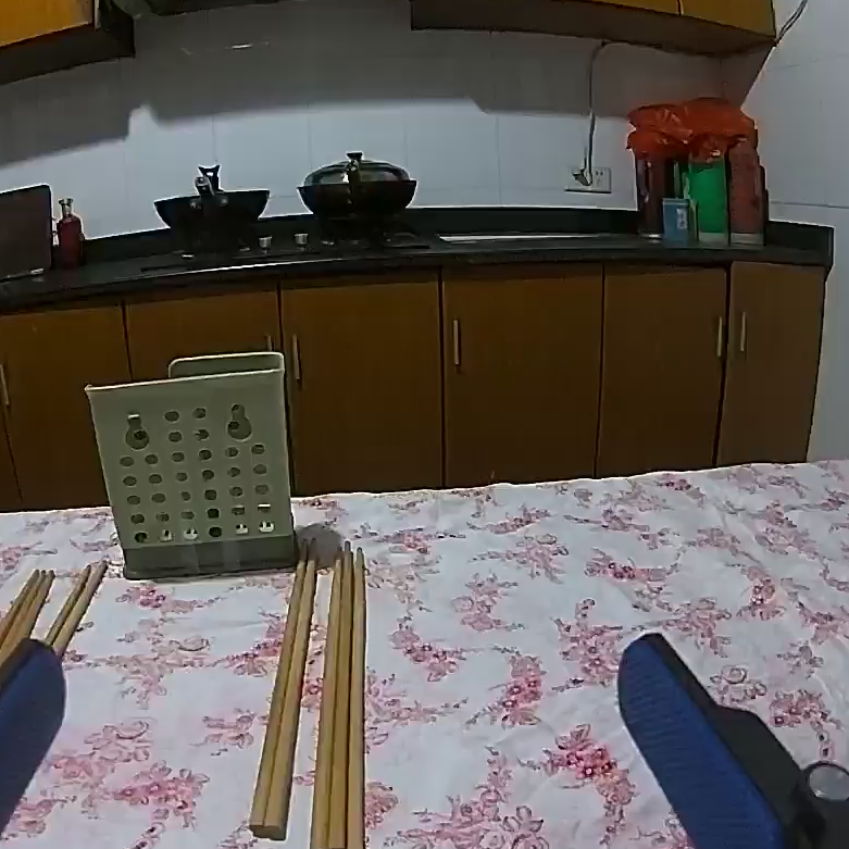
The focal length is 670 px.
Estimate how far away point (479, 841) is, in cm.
24.6
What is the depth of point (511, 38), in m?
1.820
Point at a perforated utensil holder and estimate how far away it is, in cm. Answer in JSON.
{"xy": [195, 445], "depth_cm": 44.0}
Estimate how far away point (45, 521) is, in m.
0.566
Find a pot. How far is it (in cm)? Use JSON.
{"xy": [358, 189], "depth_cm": 162.1}
